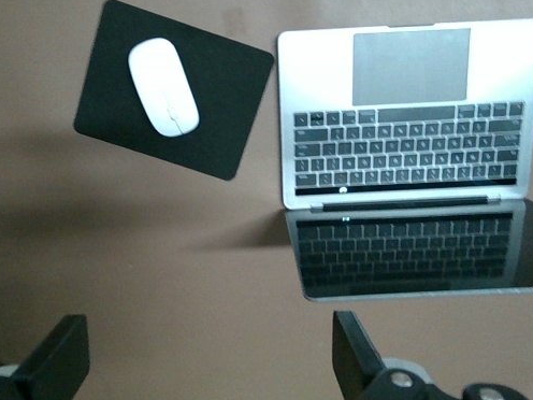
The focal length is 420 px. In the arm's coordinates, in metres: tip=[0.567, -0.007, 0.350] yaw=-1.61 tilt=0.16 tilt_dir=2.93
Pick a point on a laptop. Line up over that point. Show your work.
Laptop: at (408, 122)
Where the gripper would land: (238, 144)
Gap right in the picture ~ 0.204 m
Gap up in the picture ~ 0.025 m
Picture right, in the arm's axes = (cos(yaw), sin(yaw)) = (cos(-1.61), sin(-1.61)) = (-0.039, -0.999)
Picture up, in the arm's axes = (-sin(yaw), cos(yaw)) = (0.999, -0.039)
Move = gap right * picture right + gap up * picture up = 0.204 * (-0.039, -0.999) + 0.025 * (0.999, -0.039) = (0.017, -0.205) m
New position = tip + move = (0.567, -0.007) + (0.017, -0.205) = (0.584, -0.212) m
Distance to move = sqrt(0.017**2 + (-0.205)**2) = 0.206 m
Lined up to begin with (within 0.02 m)? 0.206 >= 0.02, so no
